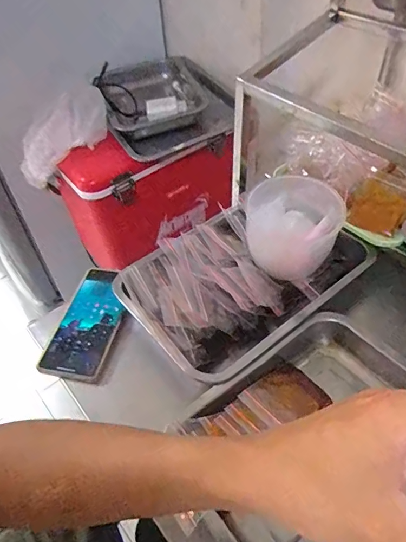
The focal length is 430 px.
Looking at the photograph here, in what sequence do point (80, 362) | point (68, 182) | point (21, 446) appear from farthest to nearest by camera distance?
point (68, 182) → point (80, 362) → point (21, 446)

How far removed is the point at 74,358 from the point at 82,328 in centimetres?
4.2

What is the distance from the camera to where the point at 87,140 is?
78.1cm

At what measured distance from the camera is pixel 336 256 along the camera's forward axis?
0.57m

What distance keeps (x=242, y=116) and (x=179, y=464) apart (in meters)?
0.43

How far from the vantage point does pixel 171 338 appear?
0.48m

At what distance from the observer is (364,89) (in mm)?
745

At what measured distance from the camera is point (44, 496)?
0.29m

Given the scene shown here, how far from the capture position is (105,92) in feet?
2.82

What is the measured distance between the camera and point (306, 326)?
49.1cm

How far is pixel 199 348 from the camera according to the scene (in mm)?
484

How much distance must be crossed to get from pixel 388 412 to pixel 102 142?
707 mm

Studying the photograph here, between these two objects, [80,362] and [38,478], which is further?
[80,362]

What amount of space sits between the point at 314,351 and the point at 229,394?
121 mm

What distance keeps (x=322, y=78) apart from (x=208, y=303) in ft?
1.75

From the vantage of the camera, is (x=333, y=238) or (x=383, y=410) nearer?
(x=383, y=410)

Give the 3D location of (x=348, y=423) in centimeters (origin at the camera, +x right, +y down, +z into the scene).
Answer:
(7.5, 7.8, 22.0)

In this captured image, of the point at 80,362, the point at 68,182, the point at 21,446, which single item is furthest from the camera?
the point at 68,182

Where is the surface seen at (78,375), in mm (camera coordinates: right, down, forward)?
(-147, 122, 503)

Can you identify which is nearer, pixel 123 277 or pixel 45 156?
pixel 123 277

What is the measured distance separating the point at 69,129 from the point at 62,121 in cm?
1.9

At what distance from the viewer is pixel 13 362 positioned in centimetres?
194.9

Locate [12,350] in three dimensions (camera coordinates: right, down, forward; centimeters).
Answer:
(-85.9, 35.8, 193.2)
